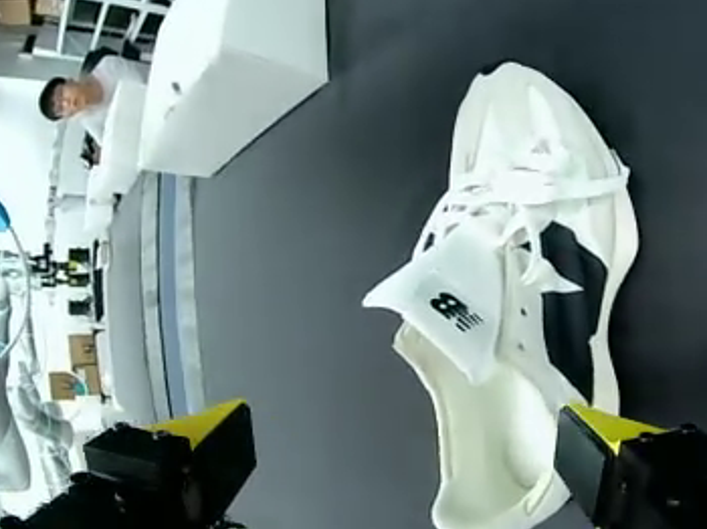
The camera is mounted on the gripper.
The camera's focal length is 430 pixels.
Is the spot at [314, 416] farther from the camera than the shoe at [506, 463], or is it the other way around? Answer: Probably the spot at [314, 416].
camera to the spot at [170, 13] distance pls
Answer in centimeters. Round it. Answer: It's about 63 cm away.
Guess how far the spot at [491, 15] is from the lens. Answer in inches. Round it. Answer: Looks like 12 in.
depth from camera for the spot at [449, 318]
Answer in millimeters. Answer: Looks like 160 mm.
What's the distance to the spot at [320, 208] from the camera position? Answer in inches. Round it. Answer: Roughly 19 in.
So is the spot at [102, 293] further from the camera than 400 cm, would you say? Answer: No
